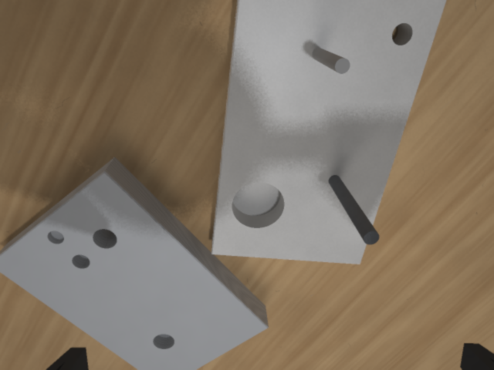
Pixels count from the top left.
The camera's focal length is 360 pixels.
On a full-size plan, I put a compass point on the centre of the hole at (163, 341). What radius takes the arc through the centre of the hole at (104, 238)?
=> ~6.9cm.
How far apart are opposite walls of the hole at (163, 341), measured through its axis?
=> ~1.1cm.
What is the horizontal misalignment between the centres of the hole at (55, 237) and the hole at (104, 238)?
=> ~2.1cm.
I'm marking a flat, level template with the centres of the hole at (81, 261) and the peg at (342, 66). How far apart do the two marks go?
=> ~13.7cm.
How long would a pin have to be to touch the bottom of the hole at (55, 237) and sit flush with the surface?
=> ~0.4cm.
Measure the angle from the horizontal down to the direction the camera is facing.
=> ~64°.
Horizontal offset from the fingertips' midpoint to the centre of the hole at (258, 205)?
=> ~1.0cm.
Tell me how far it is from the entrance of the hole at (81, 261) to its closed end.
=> ~0.8cm.
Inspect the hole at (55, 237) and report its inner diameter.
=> ~0.7cm.
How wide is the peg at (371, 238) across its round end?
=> ~0.5cm.
